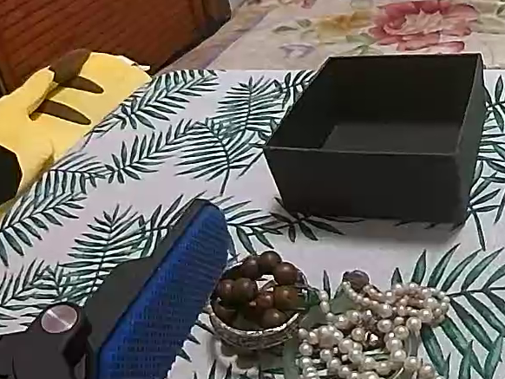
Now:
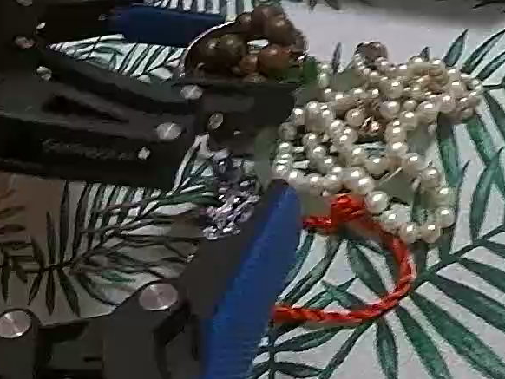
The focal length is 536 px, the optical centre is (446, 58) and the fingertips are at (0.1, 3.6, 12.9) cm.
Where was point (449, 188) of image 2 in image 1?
[441, 376]
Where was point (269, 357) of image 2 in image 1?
out of view
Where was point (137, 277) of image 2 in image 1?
out of view
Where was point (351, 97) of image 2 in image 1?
[351, 318]
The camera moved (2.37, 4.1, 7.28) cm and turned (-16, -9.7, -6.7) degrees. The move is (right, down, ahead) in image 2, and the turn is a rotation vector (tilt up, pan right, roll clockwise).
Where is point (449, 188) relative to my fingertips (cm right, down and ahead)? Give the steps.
Match in image 1: (441, 376)
Lens distortion: too large to triangulate
Estimated depth ≈ 18.4 cm
Right of the camera = (x − centre x) × depth / focal length = (449 − 446) × 18.4 / 536 = 0.1 cm
Down from the camera = (y − centre y) × depth / focal length = (188 − 58) × 18.4 / 536 = 4.5 cm
From the fingertips = (right, down, depth) − fingertips = (0.1, 4.5, 18.4) − (0.1, 3.6, 12.9) = (0.0, 0.9, 5.5) cm
Between the fingers? no
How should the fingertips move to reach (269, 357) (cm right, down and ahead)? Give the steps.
Match in image 1: out of view, so can't triangulate
Estimated depth ≈ 14.6 cm
Right of the camera ≈ -5.7 cm
Down from the camera ≈ 9.6 cm
From the fingertips = (right, down, depth) − fingertips = (-5.7, 9.6, 14.6) − (0.1, 3.6, 12.9) = (-5.8, 6.0, 1.7) cm
Between the fingers? no
